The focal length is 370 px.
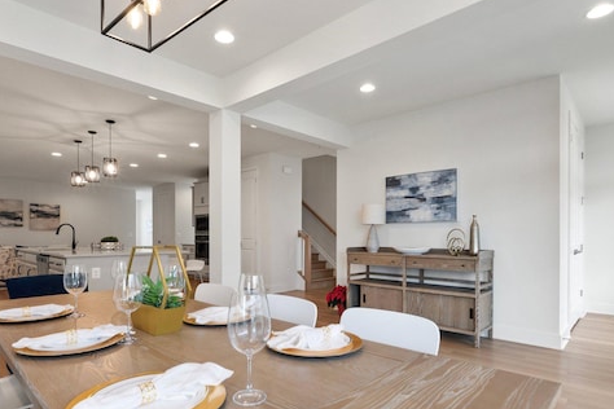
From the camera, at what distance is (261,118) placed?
400 centimetres

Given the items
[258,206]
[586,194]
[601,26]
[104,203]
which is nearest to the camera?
[601,26]

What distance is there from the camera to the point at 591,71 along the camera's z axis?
3.56 metres

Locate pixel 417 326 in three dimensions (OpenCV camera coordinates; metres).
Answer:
(0.41, 0.46, 1.39)

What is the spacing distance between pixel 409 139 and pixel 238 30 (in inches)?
101

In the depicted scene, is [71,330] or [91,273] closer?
[71,330]

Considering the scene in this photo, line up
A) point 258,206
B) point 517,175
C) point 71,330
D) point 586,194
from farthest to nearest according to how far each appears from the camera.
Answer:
point 258,206 > point 586,194 > point 517,175 > point 71,330

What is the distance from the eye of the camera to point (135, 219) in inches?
443

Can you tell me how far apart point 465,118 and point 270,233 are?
11.6 ft

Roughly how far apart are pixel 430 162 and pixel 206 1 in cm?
297

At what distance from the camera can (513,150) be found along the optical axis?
3.91 m

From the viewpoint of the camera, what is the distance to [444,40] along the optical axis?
2.97 m

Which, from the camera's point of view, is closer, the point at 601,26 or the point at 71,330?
the point at 71,330

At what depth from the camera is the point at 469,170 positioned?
4169 mm

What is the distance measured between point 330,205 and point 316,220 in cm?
52

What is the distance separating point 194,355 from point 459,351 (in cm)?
305

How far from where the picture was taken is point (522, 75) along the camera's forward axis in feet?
12.1

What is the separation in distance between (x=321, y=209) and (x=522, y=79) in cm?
543

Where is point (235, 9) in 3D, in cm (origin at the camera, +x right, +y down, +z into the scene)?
(-49, -131, 260)

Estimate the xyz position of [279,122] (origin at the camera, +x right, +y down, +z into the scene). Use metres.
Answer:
(-0.32, -0.91, 4.26)

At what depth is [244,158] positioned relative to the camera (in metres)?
7.05

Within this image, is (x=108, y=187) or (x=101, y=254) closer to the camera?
(x=101, y=254)

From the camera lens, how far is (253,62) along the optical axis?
10.9 feet
